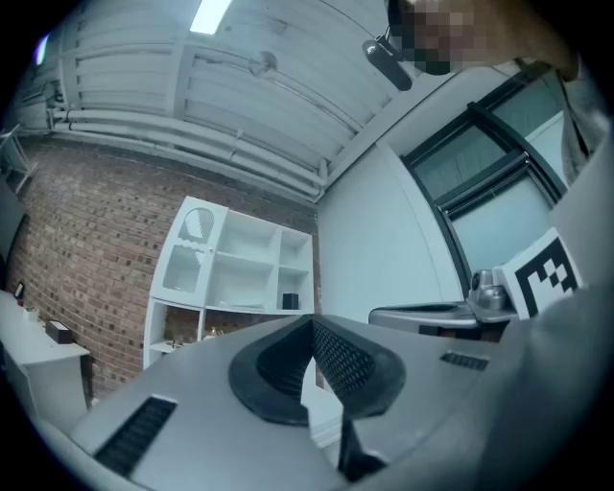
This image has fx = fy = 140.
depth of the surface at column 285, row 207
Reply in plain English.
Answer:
Relative to the camera, the surface at column 285, row 207 sits at a depth of 1.637 m.
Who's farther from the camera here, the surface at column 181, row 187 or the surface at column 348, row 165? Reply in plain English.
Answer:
Between the surface at column 181, row 187 and the surface at column 348, row 165, the greater distance from the camera belongs to the surface at column 348, row 165.
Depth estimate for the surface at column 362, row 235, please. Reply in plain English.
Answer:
Looking through the camera, the surface at column 362, row 235 is about 1.187 m away.
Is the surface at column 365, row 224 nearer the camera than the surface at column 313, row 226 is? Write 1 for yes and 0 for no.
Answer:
1
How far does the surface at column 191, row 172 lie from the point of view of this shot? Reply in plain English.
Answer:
The distance between the lens and the surface at column 191, row 172 is 1.125 m.
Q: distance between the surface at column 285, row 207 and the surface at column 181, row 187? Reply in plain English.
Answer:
Between the surface at column 285, row 207 and the surface at column 181, row 187, the distance is 1.083 m.
